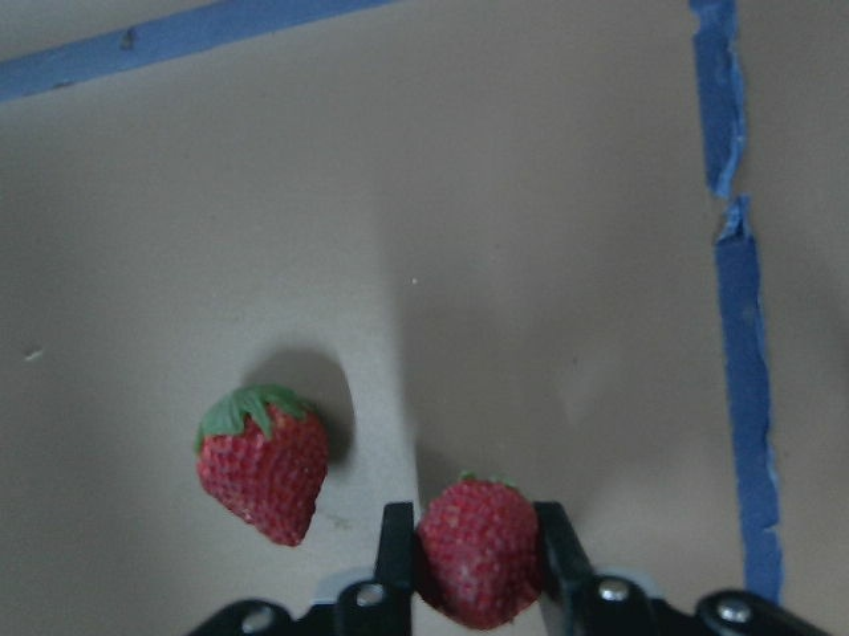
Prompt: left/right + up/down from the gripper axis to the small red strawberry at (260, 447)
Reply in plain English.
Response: Move 5.0cm to the left and 3.0cm up to align with the small red strawberry at (260, 447).

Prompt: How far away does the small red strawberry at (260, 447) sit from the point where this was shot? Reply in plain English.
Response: The small red strawberry at (260, 447) sits about 14.3cm away.

